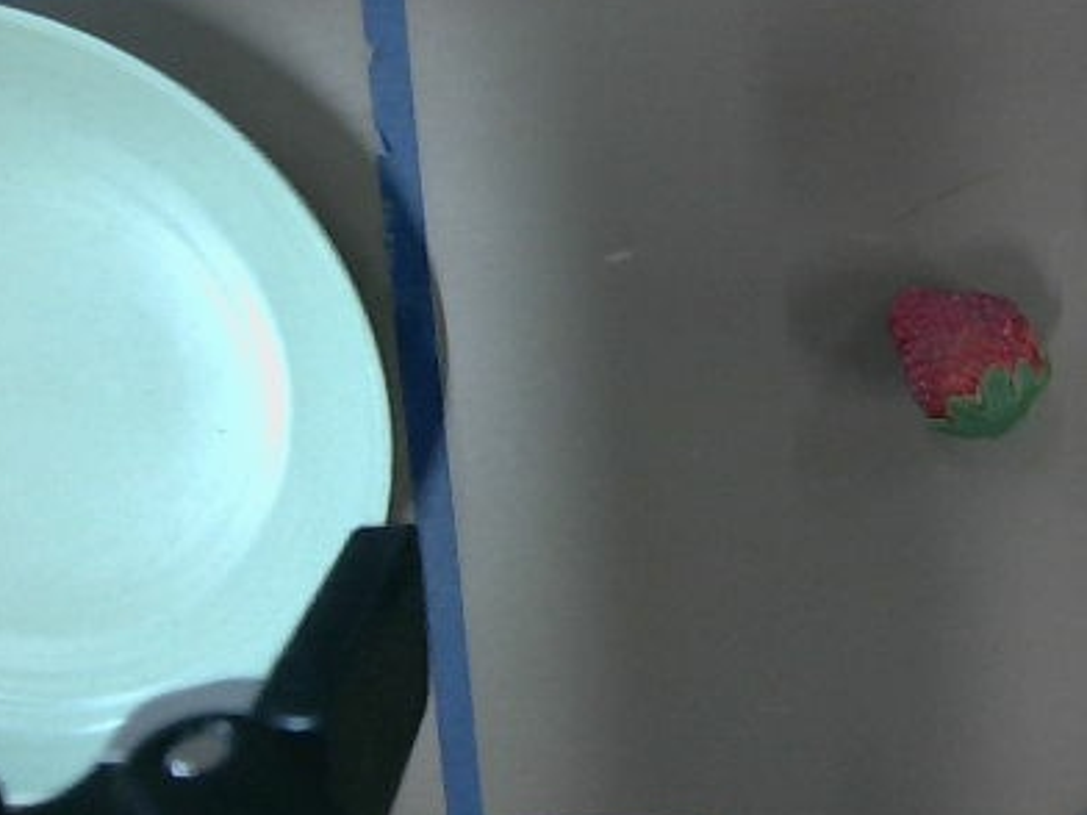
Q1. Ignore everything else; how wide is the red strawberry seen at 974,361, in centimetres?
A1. 3.2 cm

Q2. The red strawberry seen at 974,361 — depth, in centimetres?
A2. 28.4 cm

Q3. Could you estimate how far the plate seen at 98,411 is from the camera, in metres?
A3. 0.311 m

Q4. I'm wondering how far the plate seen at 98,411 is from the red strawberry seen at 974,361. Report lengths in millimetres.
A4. 207 mm

